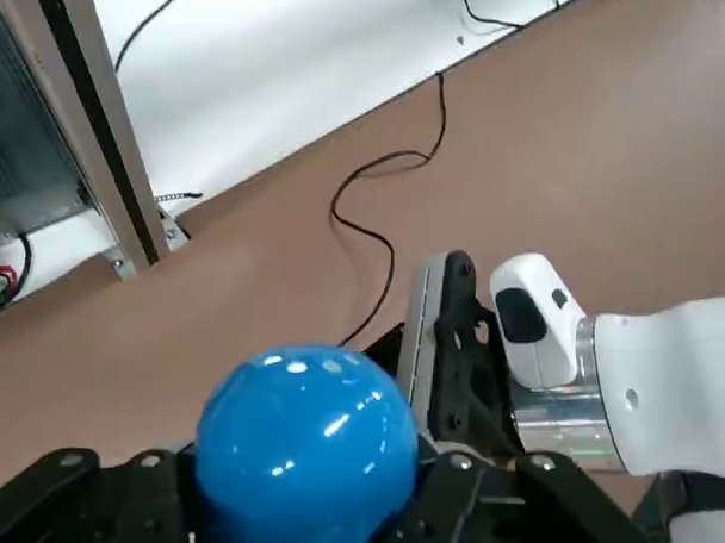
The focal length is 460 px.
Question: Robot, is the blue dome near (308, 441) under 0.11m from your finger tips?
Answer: Yes.

